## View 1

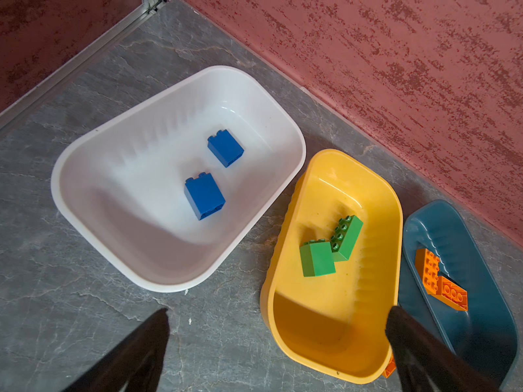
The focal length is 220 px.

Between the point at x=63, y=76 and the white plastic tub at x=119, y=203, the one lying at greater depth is the point at x=63, y=76.
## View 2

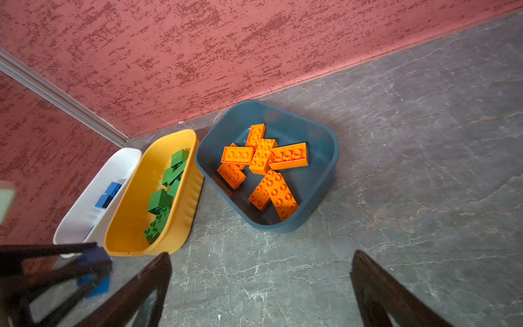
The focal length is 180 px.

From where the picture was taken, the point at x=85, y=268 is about 19 centimetres away.
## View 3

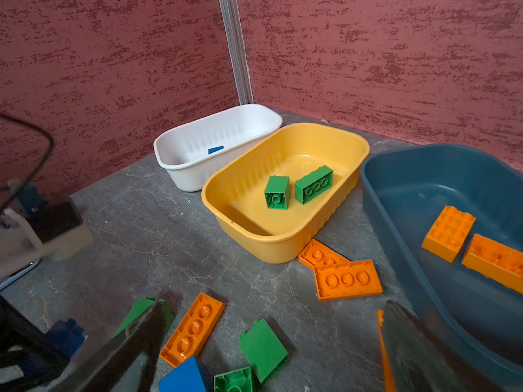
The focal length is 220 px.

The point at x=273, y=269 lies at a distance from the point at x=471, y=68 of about 41 centimetres.
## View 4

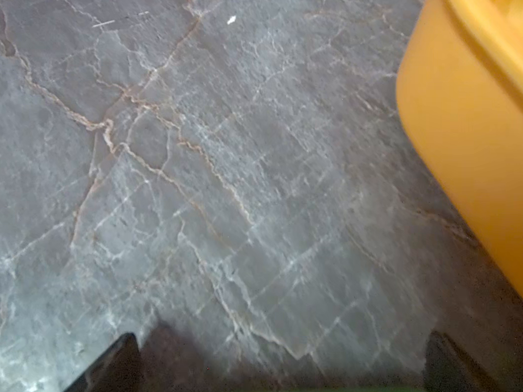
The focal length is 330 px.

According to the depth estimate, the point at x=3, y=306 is 11 centimetres from the camera.
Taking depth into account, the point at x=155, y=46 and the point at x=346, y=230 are 11 centimetres apart.
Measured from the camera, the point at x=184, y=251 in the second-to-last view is 32 centimetres away.
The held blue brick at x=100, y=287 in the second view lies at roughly 20 centimetres from the camera.
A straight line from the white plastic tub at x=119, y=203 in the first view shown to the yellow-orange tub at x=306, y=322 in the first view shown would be 26 centimetres long.
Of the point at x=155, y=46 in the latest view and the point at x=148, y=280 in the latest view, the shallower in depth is the point at x=148, y=280 in the latest view.
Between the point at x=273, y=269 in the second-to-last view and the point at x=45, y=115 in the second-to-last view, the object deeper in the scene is the point at x=45, y=115 in the second-to-last view.
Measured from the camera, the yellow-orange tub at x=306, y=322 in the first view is 28 centimetres away.
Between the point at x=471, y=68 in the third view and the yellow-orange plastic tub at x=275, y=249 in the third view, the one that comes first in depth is the yellow-orange plastic tub at x=275, y=249 in the third view.
